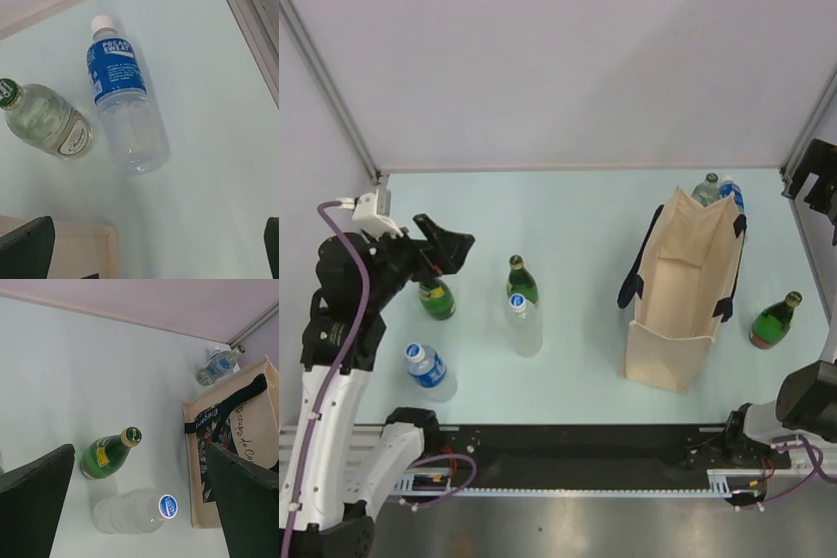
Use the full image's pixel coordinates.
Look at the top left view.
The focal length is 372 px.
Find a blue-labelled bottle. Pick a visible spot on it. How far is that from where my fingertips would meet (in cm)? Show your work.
Where the fingertips would meet: pixel (158, 223), depth: about 14.9 cm
Blue-labelled bottle: pixel (124, 95), depth: about 43.6 cm
Ahead = object depth - fingertip depth = 43.6 - 14.9 = 28.7 cm
Right of the fingertips: about -4.2 cm
Down from the fingertips: about -11.9 cm
Distance = sqrt(ahead^2 + right^2 + down^2) = sqrt(28.7^2 + (-4.2)^2 + (-11.9)^2) = 31.4 cm
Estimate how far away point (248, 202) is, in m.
0.445
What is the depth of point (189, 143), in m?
0.471
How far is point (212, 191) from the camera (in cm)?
45.6
